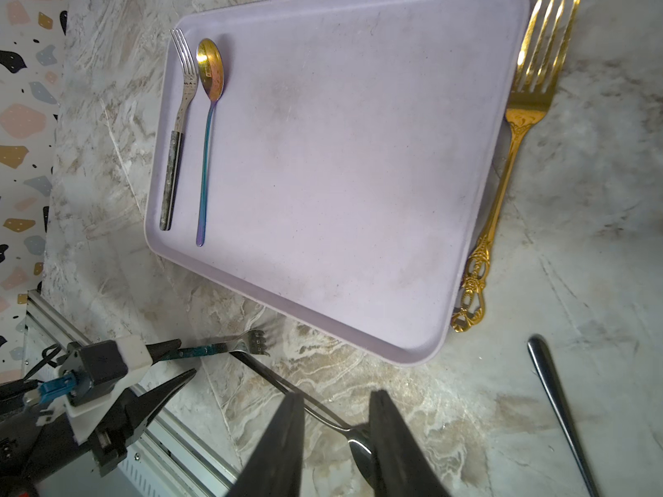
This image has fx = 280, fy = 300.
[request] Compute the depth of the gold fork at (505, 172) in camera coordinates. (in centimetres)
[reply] about 18.6 cm
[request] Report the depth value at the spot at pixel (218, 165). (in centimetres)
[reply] about 31.9 cm
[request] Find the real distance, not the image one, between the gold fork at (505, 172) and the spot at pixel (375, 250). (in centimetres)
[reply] about 10.6 cm
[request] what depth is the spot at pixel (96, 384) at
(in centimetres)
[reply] about 22.6 cm
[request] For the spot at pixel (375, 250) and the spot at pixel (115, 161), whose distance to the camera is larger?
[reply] the spot at pixel (115, 161)
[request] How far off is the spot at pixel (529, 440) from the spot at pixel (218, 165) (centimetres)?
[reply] about 36.1 cm
